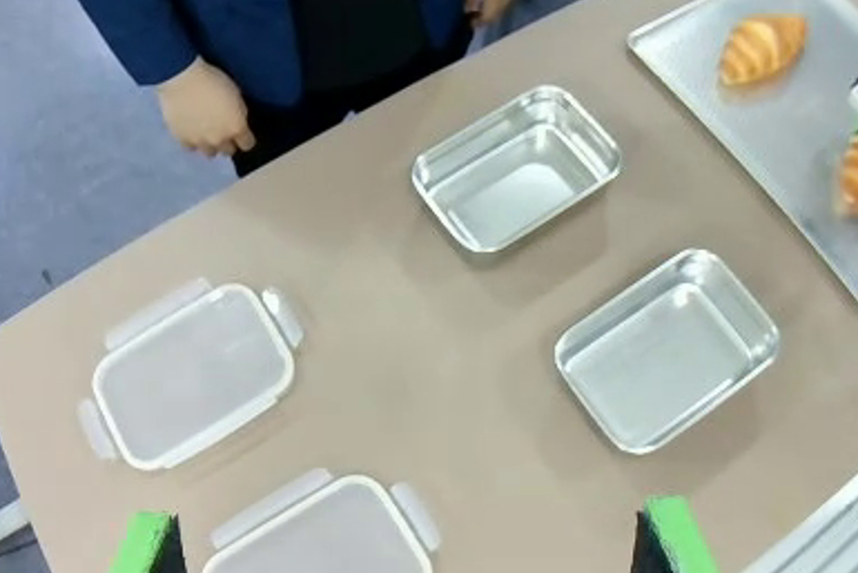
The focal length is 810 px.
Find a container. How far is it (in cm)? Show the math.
Pixel: (533, 157)
Opposite edges: (439, 217), (591, 119)
Size in the image = sqrt((591 - 439)^2 + (217 - 119)^2) = 181 px
Real size ≈ 18.1 cm
Depth = focal length * real size / size in the image = 810 * 18.1 / 181 = 81.0 cm
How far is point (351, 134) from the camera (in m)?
0.847
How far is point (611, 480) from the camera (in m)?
0.687
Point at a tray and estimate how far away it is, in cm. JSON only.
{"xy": [683, 340], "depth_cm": 73.0}
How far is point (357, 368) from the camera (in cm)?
74.6
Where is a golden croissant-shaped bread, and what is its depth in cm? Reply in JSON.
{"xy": [765, 43], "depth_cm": 80.4}
